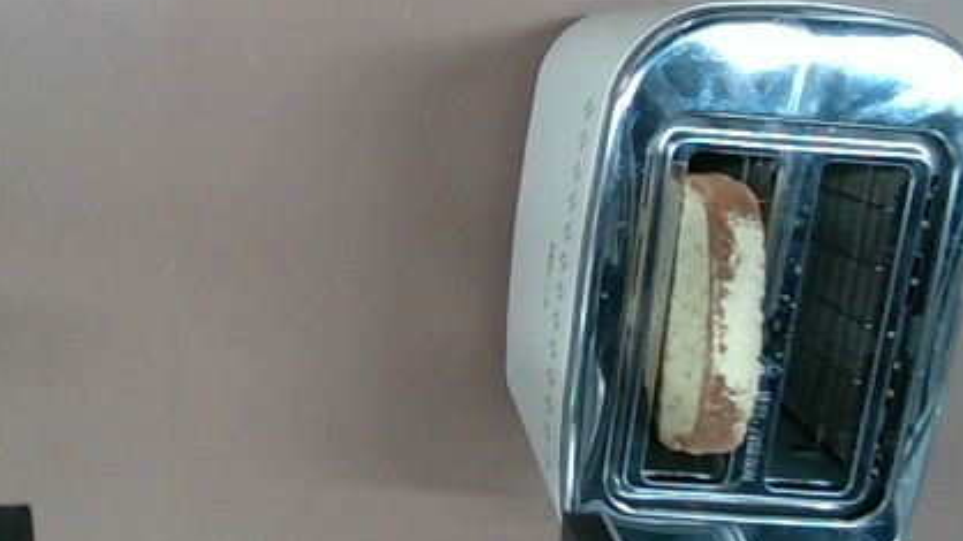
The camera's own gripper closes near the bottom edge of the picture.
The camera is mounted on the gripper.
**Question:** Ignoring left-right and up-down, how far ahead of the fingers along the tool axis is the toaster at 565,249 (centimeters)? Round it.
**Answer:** 22

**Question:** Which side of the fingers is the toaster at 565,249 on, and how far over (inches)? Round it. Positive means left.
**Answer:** -4

